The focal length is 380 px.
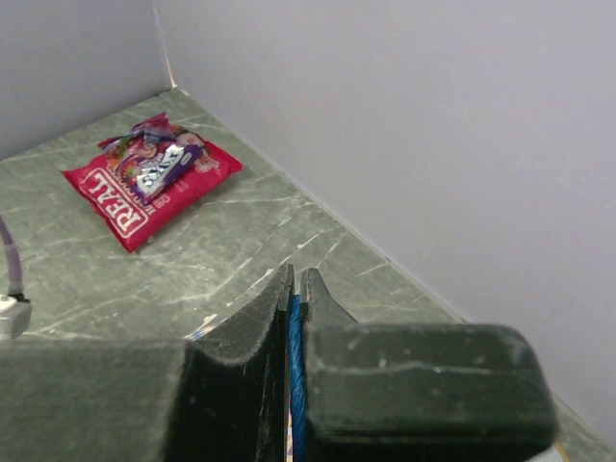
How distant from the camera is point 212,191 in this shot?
27.83 inches

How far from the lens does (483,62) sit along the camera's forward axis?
0.374 metres

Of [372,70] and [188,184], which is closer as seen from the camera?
[372,70]

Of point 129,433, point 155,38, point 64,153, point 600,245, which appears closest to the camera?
point 129,433

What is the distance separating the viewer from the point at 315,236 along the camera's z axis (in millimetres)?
675

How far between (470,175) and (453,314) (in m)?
0.262

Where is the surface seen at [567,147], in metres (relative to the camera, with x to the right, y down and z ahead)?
(0.243, -0.078, 0.361)

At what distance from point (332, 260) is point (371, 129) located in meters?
0.232

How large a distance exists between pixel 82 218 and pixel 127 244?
0.120 metres

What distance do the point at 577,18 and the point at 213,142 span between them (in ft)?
2.096

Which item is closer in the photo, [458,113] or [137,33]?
[458,113]

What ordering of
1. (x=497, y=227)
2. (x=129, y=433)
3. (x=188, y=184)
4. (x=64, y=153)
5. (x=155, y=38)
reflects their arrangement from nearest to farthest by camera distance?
(x=129, y=433) < (x=497, y=227) < (x=188, y=184) < (x=64, y=153) < (x=155, y=38)

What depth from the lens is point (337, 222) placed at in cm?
69.8

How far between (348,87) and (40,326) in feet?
1.803

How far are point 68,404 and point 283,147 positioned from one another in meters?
0.705

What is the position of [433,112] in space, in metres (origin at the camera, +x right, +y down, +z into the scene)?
(0.141, -0.138, 0.448)

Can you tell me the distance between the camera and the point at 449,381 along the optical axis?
3.5 centimetres

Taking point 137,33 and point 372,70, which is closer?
point 372,70

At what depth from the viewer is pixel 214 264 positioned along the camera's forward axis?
2.035 ft

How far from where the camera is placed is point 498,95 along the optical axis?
381mm

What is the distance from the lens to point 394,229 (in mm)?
619

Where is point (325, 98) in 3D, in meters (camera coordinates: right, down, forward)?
(0.016, -0.194, 0.566)

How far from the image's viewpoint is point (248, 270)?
62.1 cm
